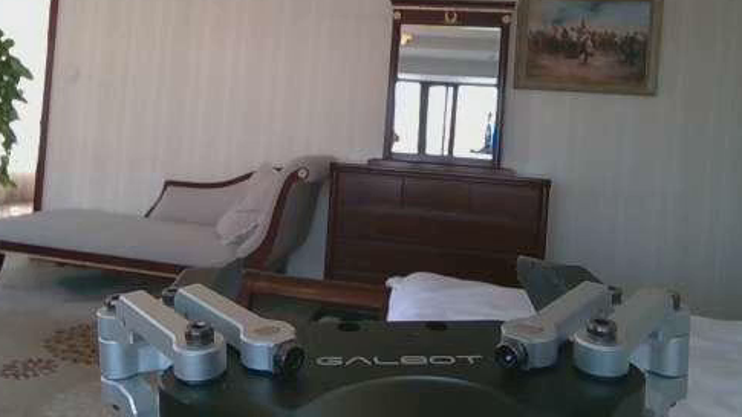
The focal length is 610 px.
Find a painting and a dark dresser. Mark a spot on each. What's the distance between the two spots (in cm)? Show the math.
Painting: pixel (582, 38), depth ≈ 355.2 cm
Dark dresser: pixel (401, 216), depth ≈ 324.8 cm
Offset in the image plane ≈ 148.4 cm
Depth offset = 355.2 − 324.8 = 30.4 cm
Distance = √(offset in the image plane² + depth offset²) = √(148.4² + 30.4²) = 151.5 cm
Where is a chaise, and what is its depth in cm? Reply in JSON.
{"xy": [251, 216], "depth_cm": 331.7}
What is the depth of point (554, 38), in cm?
358.0
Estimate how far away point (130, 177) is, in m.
4.066
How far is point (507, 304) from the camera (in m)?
1.480
